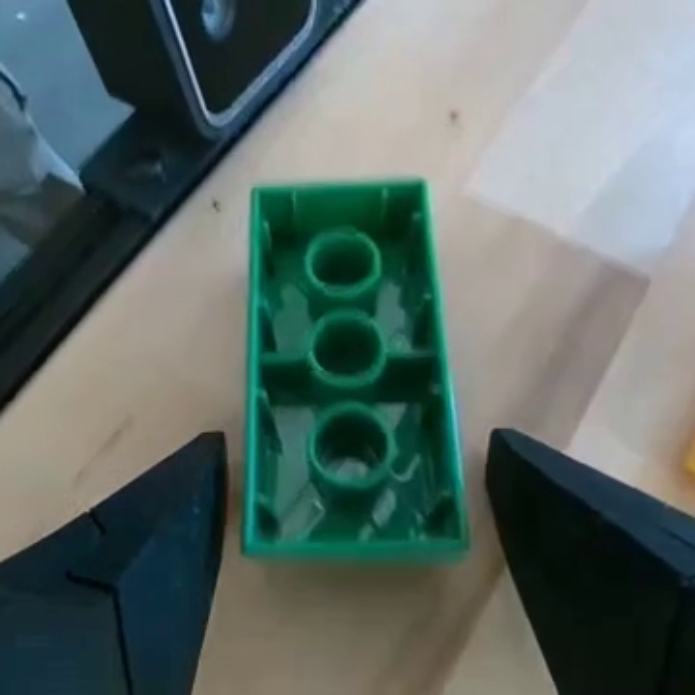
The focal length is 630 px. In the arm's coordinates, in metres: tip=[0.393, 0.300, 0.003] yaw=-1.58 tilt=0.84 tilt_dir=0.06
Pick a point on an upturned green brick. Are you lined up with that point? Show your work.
Upturned green brick: at (350, 402)
Going straight down, the gripper lands at: (364, 456)
Offset right in the picture ≈ -0.002 m
Offset up in the picture ≈ 0.007 m
Picture right, in the arm's axes = (cos(yaw), sin(yaw)) = (cos(-1.58), sin(-1.58)) = (-0.009, -1.000)
Picture up, in the arm's axes = (-sin(yaw), cos(yaw)) = (1.000, -0.009)
Move = offset right × picture right + offset up × picture up = -0.002 × (-0.009, -1.000) + 0.007 × (1.000, -0.009) = (0.007, 0.002) m
Target = tip + move = (0.393, 0.300) + (0.007, 0.002) = (0.400, 0.302) m
Length of the move = √(0.007² + 0.002²) = 0.007 m
Lined up (within 0.02 m)? 0.007 < 0.02, so yes
